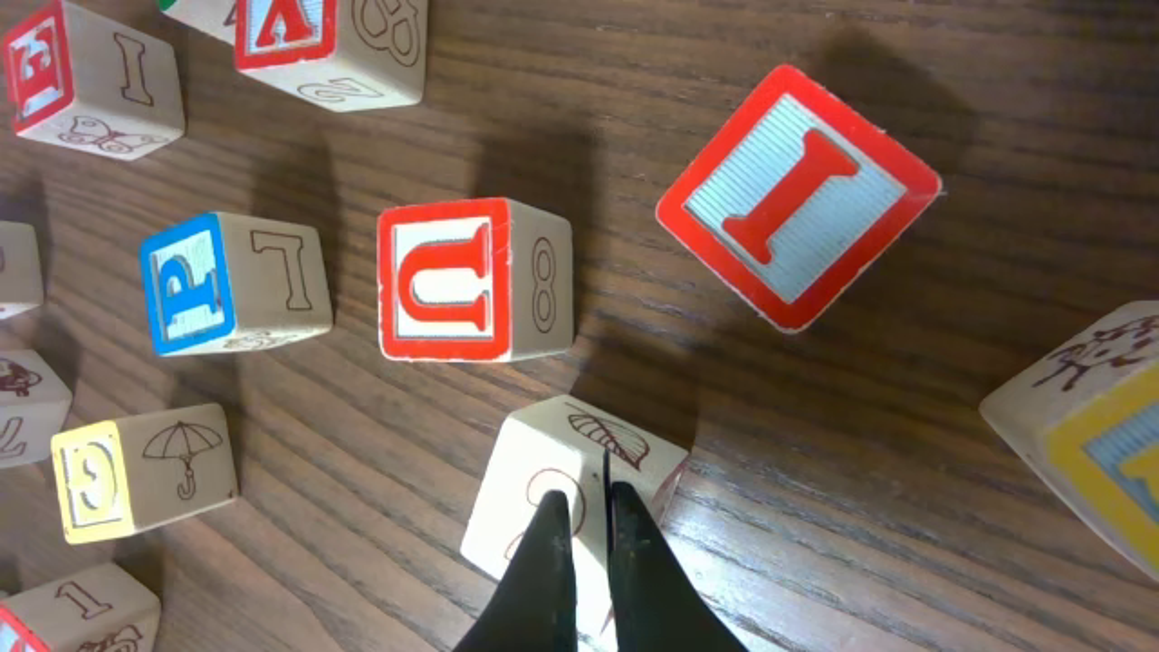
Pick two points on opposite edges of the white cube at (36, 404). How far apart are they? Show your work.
Actual size ≈ 3.8 cm
Edge pixels: (36, 354), (36, 460)
Size in pixels = 460 - 354 = 106 px
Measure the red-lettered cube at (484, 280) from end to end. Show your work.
Actual size ≈ 3.9 cm
Edge pixels: (381, 280), (571, 280)
Size in pixels = 571 - 381 = 190 px
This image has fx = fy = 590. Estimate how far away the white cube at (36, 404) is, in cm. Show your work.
Depth = focal length · actual size / size in pixels = 590 · 3.8 / 106 = 21.2 cm
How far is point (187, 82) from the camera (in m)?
0.182
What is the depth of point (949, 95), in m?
0.105
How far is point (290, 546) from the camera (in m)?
0.169
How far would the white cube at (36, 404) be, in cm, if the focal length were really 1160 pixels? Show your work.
Depth = focal length · actual size / size in pixels = 1160 · 3.8 / 106 = 41.6 cm
